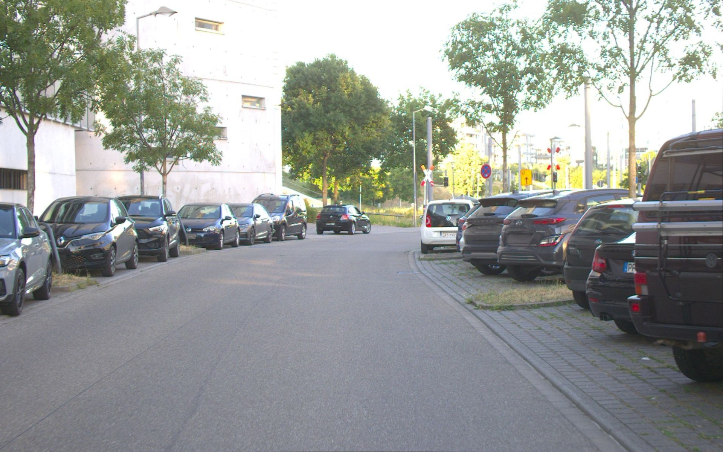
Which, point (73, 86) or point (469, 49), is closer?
point (73, 86)

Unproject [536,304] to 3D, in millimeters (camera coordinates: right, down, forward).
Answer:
(2373, 1106, 17288)

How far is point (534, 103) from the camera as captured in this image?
34251 mm

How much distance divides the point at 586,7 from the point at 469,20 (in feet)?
51.7

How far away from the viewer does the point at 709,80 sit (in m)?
19.5

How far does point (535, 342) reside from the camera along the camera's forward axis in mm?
13436

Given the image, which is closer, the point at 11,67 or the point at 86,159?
the point at 11,67

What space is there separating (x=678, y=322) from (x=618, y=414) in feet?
2.99

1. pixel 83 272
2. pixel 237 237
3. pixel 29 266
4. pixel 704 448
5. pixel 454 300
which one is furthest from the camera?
pixel 237 237

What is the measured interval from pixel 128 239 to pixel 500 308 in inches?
410

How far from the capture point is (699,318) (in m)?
9.33

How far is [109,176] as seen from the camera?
51.0m

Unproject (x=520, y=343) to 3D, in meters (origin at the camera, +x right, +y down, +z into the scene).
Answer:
(1.68, 1.26, 13.46)

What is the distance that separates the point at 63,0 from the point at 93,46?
7.68ft

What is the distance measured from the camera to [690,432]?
8379mm

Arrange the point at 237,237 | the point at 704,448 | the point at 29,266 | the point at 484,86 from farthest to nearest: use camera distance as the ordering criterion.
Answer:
the point at 237,237 > the point at 484,86 > the point at 29,266 > the point at 704,448

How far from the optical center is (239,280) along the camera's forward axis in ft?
77.9

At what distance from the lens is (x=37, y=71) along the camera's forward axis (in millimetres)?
20438

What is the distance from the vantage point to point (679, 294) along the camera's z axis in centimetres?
947

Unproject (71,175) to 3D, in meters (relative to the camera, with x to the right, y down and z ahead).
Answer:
(-9.68, -1.55, 43.50)

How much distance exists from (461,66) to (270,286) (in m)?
13.9

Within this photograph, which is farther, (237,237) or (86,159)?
(86,159)

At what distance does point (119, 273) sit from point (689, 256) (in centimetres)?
1739
